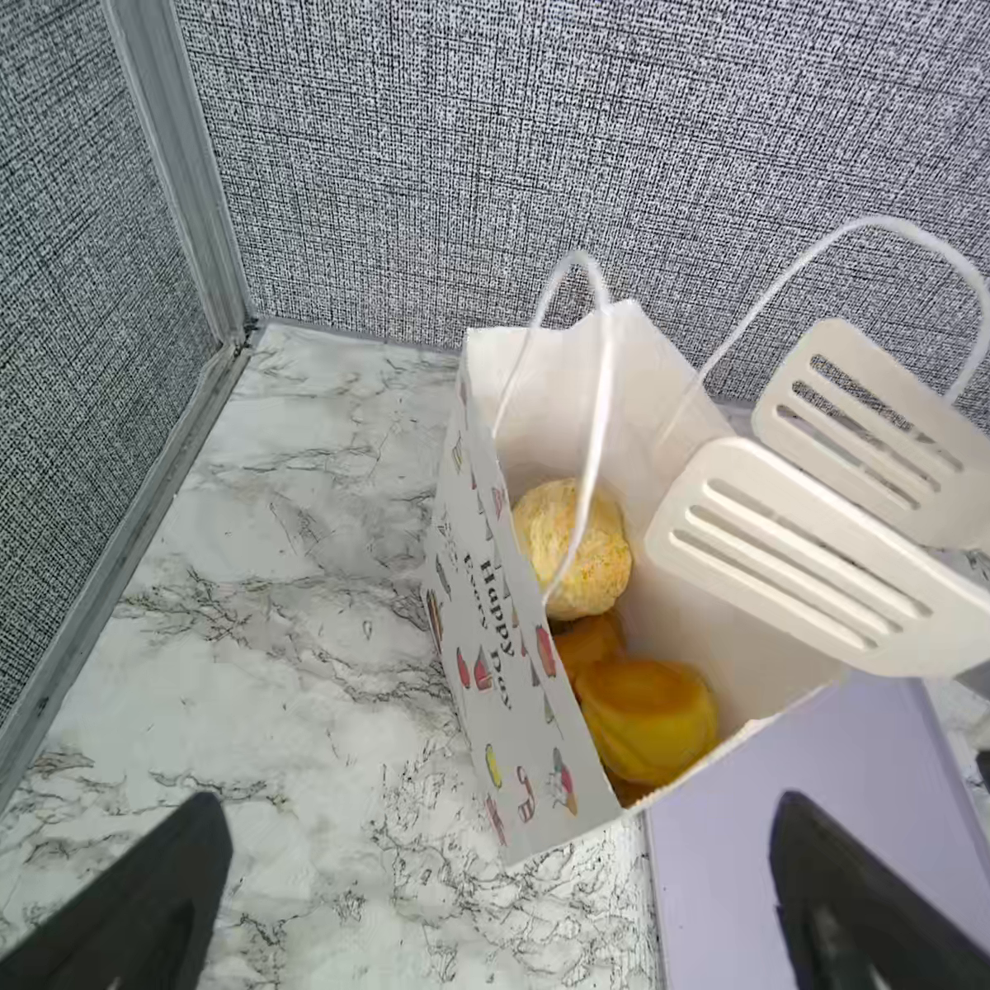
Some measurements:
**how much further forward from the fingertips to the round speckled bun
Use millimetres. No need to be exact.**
204 millimetres

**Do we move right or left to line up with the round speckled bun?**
Right

